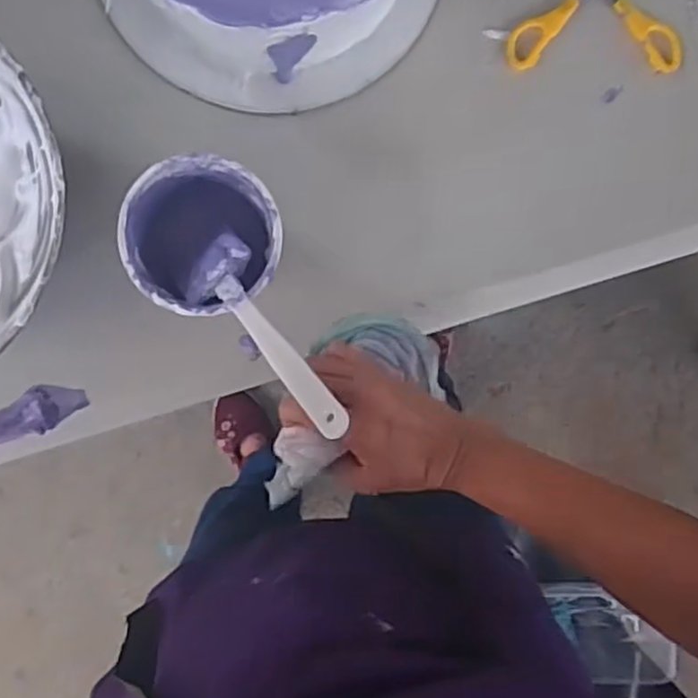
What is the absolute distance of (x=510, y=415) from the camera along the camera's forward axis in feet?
4.06

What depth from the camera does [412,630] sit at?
1.203 feet

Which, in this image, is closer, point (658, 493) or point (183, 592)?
point (183, 592)

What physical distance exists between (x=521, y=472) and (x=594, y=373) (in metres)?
0.89

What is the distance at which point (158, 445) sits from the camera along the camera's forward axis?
3.869 feet

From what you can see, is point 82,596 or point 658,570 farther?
point 82,596

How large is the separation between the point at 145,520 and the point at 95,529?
0.08 metres

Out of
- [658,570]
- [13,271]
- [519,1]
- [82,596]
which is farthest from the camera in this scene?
[82,596]

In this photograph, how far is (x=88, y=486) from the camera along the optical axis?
1.17m

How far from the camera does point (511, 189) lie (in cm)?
52.3

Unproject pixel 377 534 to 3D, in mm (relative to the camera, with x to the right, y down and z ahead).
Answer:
(19, 125, 485)

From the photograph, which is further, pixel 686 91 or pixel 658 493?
pixel 658 493

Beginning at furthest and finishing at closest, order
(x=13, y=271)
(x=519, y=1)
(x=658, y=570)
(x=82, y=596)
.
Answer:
(x=82, y=596) > (x=519, y=1) > (x=13, y=271) > (x=658, y=570)

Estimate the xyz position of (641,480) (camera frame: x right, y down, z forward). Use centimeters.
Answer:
(49.9, 22.4, 125.4)

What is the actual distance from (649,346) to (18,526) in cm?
108.7

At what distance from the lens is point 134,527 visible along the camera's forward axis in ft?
3.91

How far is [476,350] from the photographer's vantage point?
4.036 feet

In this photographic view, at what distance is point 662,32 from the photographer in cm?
51.5

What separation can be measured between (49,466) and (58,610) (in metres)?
0.26

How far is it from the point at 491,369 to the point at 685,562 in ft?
2.85

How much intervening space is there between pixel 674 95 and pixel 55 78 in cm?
45.0

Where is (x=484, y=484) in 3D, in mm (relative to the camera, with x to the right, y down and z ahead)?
(79, 79, 424)

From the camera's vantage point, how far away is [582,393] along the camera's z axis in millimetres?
1252
